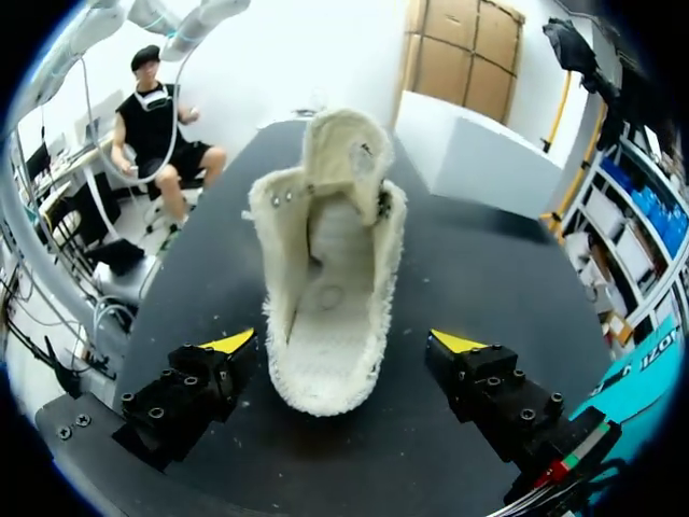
> Of the two, point x=270, y=383 and point x=170, y=377, which one is farther back?
point x=270, y=383
> how far apart point x=506, y=185 and point x=209, y=331
Spell it out.
forty-eight centimetres
> Is point x=354, y=383 nearer to the point the photo was taken from than point x=506, y=185? True or false?
true
> How much is the distance from point x=340, y=298 to point x=170, y=377? Spell it out.
fourteen centimetres
> Checking: how far is point x=231, y=86 from my camera right now? Spell it out.
one hundred eight centimetres
